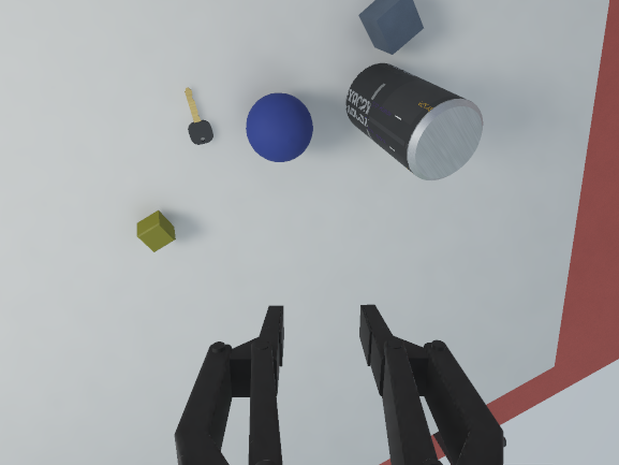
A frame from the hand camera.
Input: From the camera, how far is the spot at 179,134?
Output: Approximately 33.8 centimeters
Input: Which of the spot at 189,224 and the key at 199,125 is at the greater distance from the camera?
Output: The spot at 189,224
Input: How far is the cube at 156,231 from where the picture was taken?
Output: Approximately 35.7 centimeters
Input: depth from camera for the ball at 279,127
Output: Approximately 30.7 centimeters
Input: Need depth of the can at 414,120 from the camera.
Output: Approximately 28.1 centimeters
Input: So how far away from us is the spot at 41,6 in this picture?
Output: Approximately 25.6 centimeters
